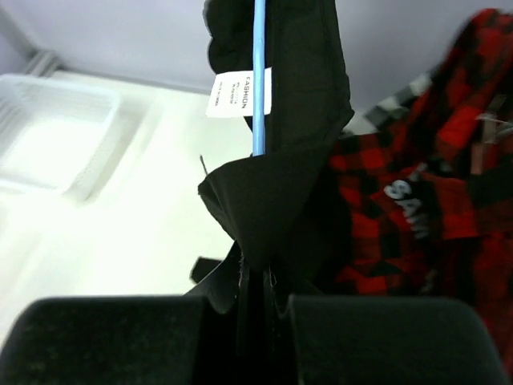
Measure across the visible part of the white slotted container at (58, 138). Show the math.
Real span ≈ 25.0 cm
Edges: (50, 192), (63, 81)
Apparent span = sqrt((63 - 50)^2 + (192 - 81)^2) = 112 px
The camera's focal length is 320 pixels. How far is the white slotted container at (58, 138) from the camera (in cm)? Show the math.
Distance from the camera = focal length * real span / apparent span = 320 * 25.0 / 112 = 71.4 cm
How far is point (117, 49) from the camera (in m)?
0.797
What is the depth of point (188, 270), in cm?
57.6
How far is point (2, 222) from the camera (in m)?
0.657
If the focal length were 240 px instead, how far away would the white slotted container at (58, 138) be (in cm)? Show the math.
Distance from the camera = focal length * real span / apparent span = 240 * 25.0 / 112 = 53.6 cm
